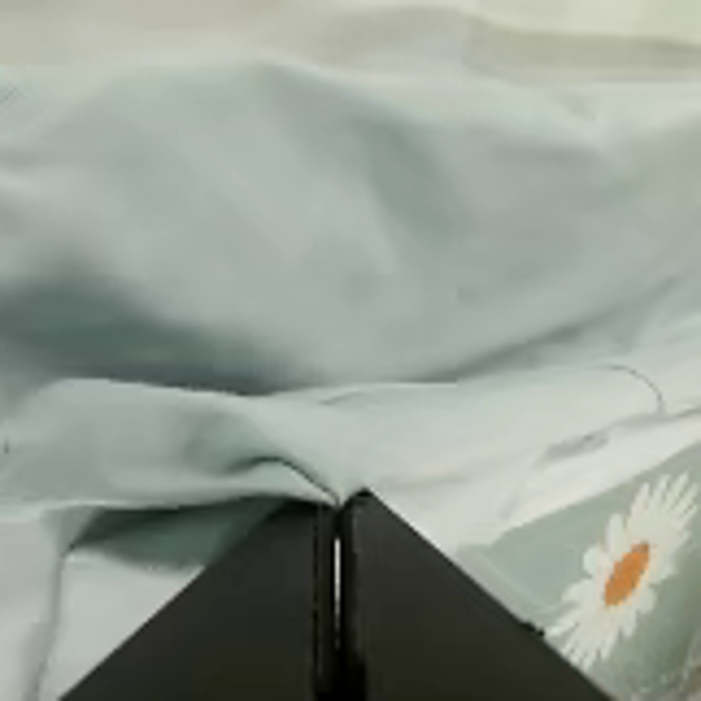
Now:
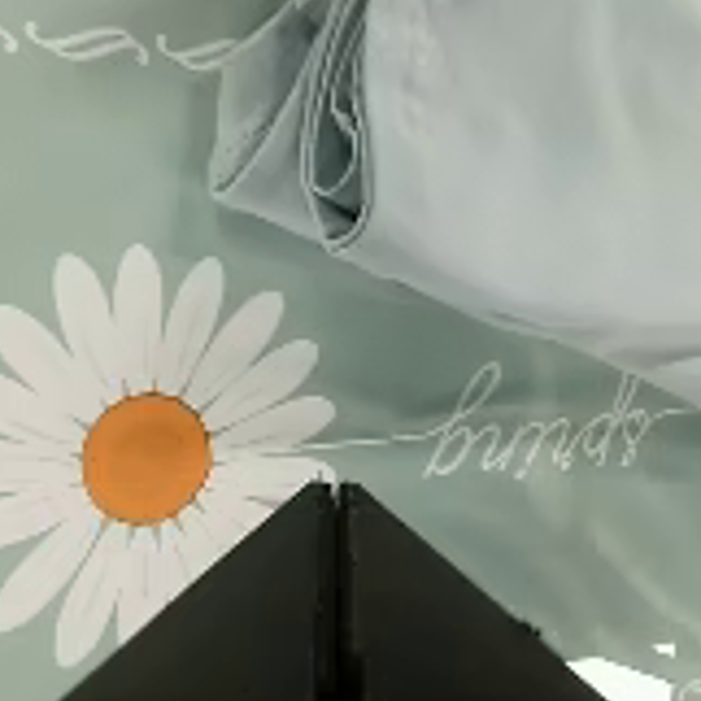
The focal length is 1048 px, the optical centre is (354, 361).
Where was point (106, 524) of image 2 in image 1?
out of view
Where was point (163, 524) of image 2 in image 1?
out of view
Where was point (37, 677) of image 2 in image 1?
out of view
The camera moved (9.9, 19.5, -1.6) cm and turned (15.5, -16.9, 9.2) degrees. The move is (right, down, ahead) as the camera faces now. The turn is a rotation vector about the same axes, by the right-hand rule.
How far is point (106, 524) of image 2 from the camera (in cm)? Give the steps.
Same point in image 1: out of view, so can't triangulate
Depth by eye ≈ 29.3 cm
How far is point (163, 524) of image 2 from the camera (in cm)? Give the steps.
Same point in image 1: out of view, so can't triangulate
Depth by eye ≈ 30.0 cm
